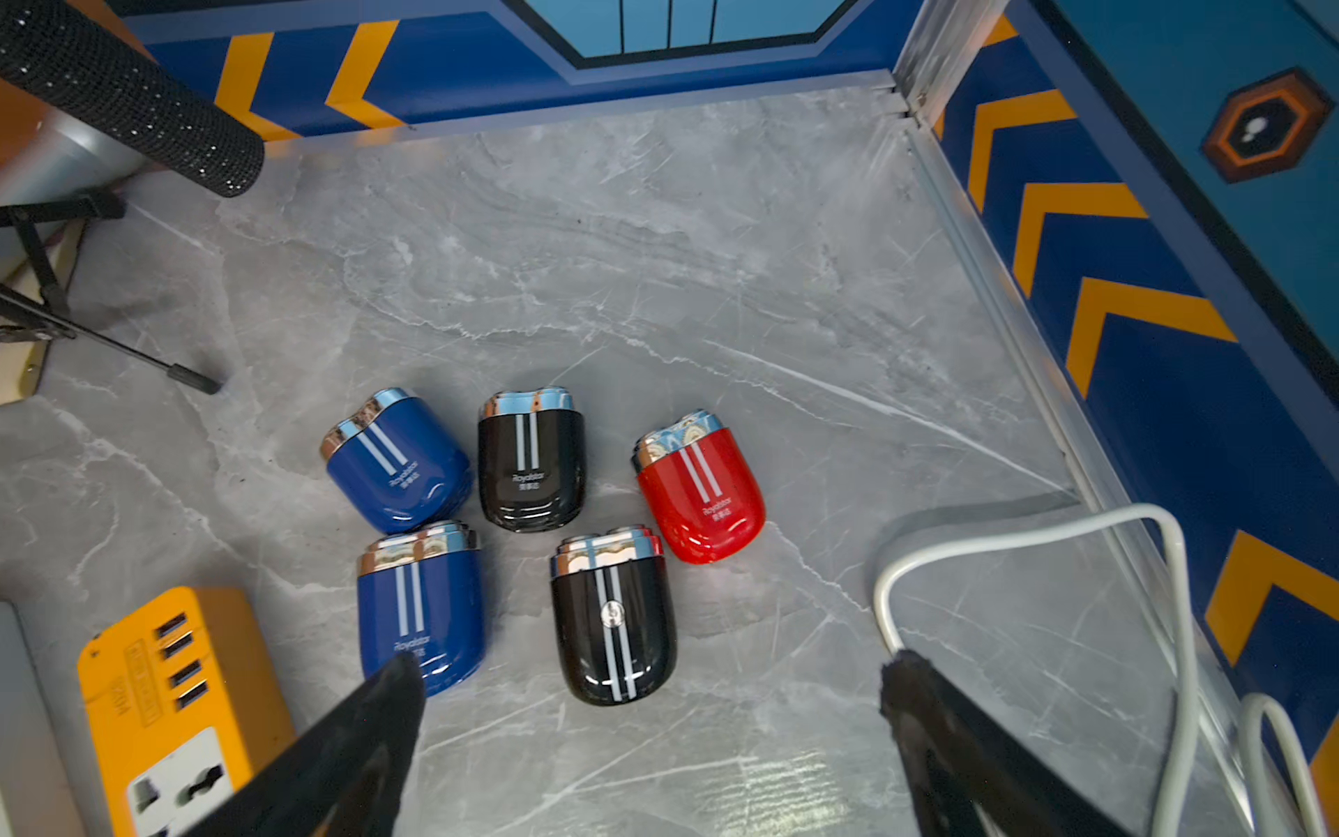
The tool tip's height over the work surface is 155 mm.
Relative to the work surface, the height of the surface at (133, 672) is 31 mm.
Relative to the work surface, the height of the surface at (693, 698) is 0 mm.
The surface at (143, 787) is 31 mm above the work surface.
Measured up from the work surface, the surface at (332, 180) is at 0 mm.
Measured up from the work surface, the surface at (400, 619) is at 33 mm.
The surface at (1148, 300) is 25 mm above the work surface.
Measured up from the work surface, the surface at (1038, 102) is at 34 mm.
